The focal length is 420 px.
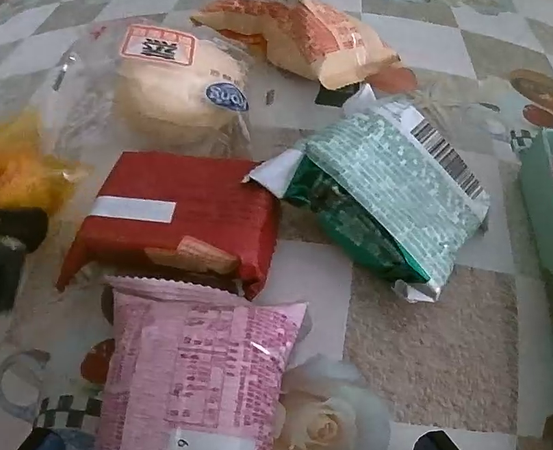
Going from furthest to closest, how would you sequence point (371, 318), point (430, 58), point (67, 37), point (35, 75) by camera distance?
point (67, 37) > point (35, 75) > point (430, 58) > point (371, 318)

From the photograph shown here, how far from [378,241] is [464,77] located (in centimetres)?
14.6

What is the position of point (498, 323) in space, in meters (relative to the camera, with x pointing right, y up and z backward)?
(0.083, -0.032, -0.137)

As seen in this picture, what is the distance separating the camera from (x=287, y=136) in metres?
0.190

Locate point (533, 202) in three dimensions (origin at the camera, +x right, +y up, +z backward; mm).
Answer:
(108, 15, -155)

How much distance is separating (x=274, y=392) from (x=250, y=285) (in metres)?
0.040

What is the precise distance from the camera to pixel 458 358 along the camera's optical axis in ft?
0.429

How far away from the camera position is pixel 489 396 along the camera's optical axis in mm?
122

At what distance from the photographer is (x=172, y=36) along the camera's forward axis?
0.169 m

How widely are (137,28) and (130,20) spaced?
13.5cm

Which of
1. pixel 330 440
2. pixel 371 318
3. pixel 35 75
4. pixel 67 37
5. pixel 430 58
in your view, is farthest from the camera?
pixel 67 37

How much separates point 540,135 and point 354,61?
8.5 cm

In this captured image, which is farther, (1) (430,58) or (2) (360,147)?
(1) (430,58)

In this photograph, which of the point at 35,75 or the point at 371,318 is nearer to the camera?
the point at 371,318

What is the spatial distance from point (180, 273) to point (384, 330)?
7.3cm

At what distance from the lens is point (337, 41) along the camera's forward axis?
175mm

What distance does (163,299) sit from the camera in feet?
0.391

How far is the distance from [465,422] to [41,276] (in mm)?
173

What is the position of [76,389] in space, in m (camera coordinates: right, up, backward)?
(-0.071, -0.057, -0.129)

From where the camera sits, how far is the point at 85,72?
15.5 cm

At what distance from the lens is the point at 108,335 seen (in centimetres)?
14.1

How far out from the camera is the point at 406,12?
0.846 ft

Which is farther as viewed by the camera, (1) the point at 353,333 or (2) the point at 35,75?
(2) the point at 35,75
